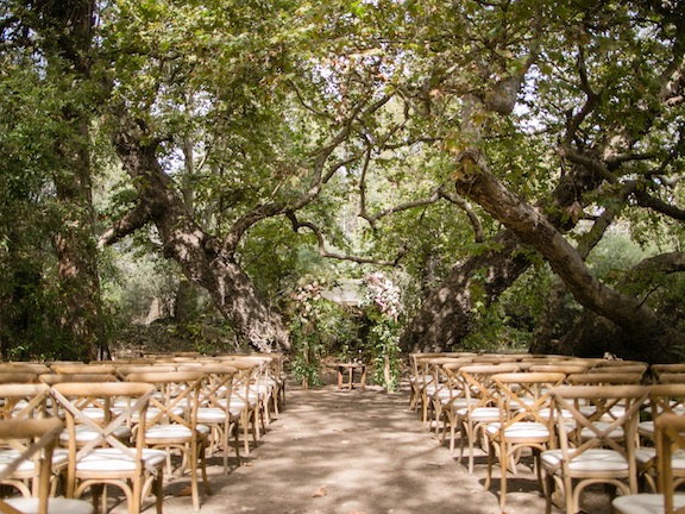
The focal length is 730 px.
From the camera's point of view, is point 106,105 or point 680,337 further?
point 106,105

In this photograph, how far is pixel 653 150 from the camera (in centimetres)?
1126

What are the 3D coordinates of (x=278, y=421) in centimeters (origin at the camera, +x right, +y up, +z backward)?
(-90, -234, -1040)

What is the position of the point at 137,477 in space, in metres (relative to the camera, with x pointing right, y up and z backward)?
(-1.11, -1.20, -3.98)

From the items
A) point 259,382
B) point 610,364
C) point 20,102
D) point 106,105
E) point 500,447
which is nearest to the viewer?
point 500,447

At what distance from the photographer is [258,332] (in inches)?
606

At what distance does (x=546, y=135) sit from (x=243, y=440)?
9.94 m

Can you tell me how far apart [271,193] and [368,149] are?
206 cm

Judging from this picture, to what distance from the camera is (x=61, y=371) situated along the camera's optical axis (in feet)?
19.3

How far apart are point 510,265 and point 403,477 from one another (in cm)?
839

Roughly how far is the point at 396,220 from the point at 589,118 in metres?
7.19

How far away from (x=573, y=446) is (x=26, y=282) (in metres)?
9.61

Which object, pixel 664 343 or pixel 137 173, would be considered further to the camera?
pixel 137 173

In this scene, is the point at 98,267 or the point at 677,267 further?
the point at 98,267

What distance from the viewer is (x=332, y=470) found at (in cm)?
679

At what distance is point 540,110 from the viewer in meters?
14.5

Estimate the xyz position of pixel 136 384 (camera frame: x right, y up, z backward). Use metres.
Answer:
(-1.13, -0.70, -4.01)

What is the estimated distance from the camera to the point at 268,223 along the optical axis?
19.5 m

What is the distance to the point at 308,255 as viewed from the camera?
892 inches

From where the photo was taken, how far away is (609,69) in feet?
33.9

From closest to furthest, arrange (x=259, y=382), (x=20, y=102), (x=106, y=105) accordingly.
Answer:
(x=259, y=382) < (x=20, y=102) < (x=106, y=105)

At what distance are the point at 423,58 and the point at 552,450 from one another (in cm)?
821

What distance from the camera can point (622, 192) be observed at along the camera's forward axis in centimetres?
1056
